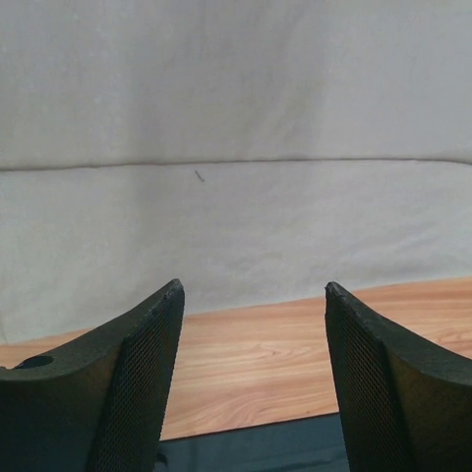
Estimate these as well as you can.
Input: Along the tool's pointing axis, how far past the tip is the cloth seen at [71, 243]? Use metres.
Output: The cloth seen at [71, 243] is 0.080 metres ahead.
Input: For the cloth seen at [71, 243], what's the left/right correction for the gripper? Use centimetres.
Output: Approximately 12.2 centimetres to the left.
